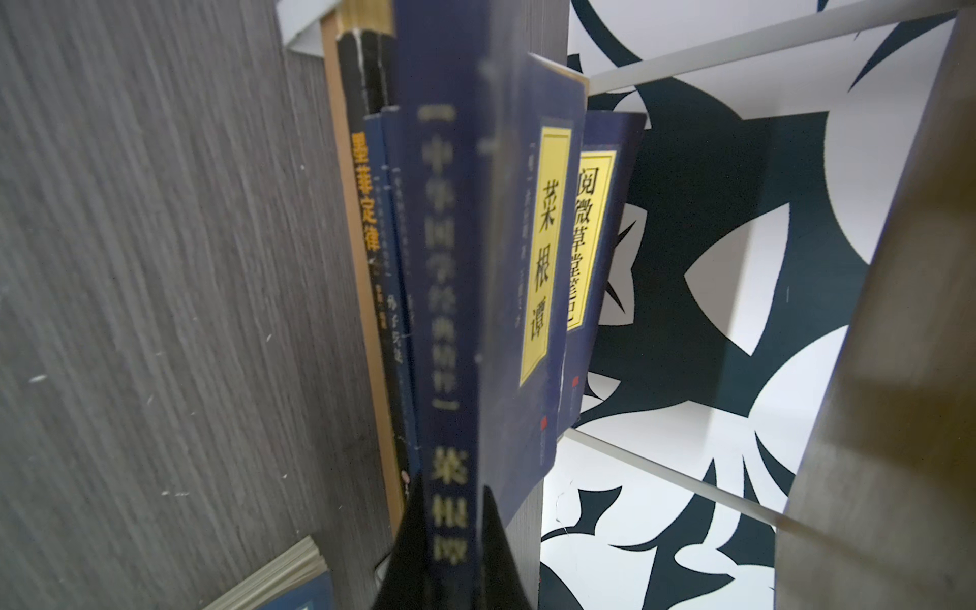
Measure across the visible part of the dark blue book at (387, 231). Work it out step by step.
Physical span ≈ 12.0 cm
Endpoints: (378, 114), (404, 444)
Span in pixels = √((404 - 378)² + (444 - 114)²) = 331 px
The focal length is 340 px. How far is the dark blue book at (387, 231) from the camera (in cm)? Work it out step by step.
Depth = focal length × physical span / span in pixels = 340 × 12.0 / 331 = 12.3 cm
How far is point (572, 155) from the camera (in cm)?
11.4
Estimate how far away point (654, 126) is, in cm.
29.4
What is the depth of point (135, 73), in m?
0.104
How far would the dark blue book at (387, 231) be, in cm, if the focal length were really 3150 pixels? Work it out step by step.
Depth = focal length × physical span / span in pixels = 3150 × 12.0 / 331 = 114.2 cm
